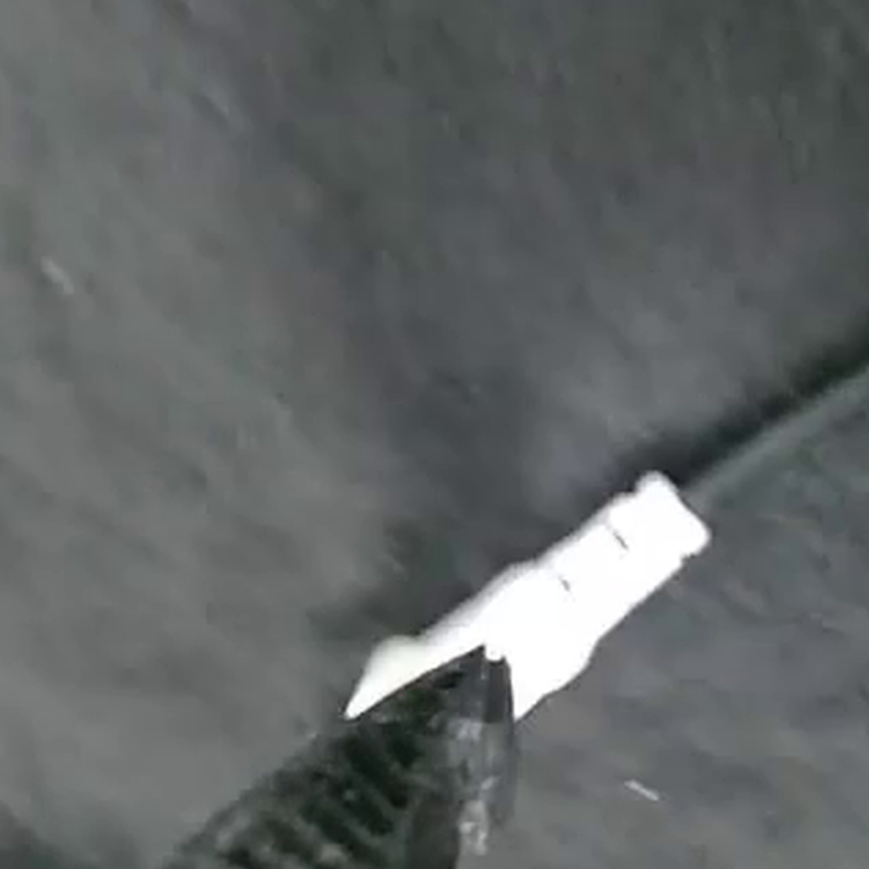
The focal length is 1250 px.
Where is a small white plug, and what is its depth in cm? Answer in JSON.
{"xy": [551, 598], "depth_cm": 13.2}
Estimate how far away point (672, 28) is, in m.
0.106
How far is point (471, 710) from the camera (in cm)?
11.8
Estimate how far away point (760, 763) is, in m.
0.142
